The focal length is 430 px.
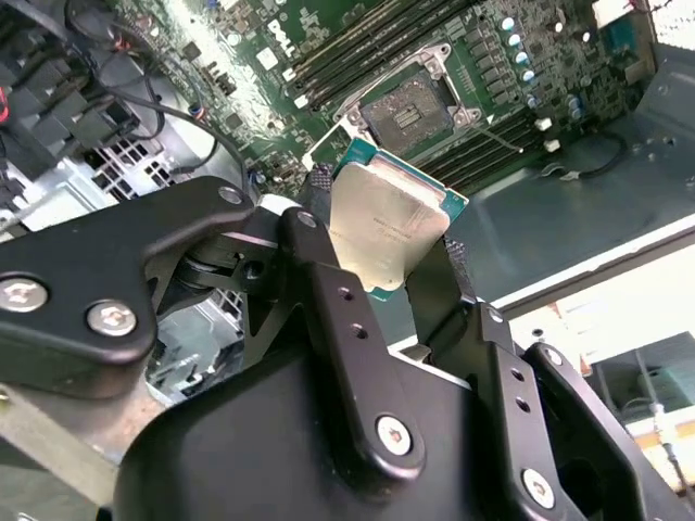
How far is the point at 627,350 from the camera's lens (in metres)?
0.510

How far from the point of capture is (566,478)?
0.094 m

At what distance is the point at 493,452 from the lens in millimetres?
73

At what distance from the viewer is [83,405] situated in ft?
0.199

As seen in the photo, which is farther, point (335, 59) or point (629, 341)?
point (629, 341)

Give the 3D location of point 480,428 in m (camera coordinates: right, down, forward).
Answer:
(0.026, 0.033, 0.082)

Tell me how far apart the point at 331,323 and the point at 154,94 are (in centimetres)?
33.3

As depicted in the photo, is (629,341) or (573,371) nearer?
(573,371)

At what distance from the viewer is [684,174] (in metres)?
0.254

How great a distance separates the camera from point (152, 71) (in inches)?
13.38

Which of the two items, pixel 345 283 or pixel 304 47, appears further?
pixel 304 47

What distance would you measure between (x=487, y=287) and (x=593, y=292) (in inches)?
9.86

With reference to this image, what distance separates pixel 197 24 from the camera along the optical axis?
1.031 ft

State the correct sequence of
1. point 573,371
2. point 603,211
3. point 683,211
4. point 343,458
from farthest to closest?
point 603,211
point 683,211
point 573,371
point 343,458

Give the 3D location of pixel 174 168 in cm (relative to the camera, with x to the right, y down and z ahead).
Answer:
(-15.3, -8.0, 38.4)

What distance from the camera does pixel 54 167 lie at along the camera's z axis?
0.293 meters

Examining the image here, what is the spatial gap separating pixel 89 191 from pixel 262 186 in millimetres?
135

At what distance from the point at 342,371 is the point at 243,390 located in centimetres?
1.5

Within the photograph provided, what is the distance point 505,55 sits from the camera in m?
0.318

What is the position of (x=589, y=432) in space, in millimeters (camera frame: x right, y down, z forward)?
(53, 38, 93)

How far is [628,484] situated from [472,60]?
30.9 cm

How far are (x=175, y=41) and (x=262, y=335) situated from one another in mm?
306

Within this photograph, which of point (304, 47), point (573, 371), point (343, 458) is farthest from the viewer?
point (304, 47)
